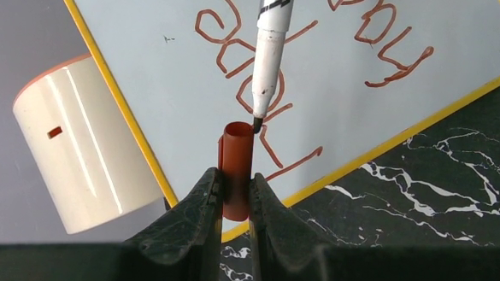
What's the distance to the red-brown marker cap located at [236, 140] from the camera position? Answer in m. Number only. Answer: 0.128
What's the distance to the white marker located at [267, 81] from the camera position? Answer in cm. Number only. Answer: 11.6
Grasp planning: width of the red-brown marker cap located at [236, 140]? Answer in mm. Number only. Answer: 11
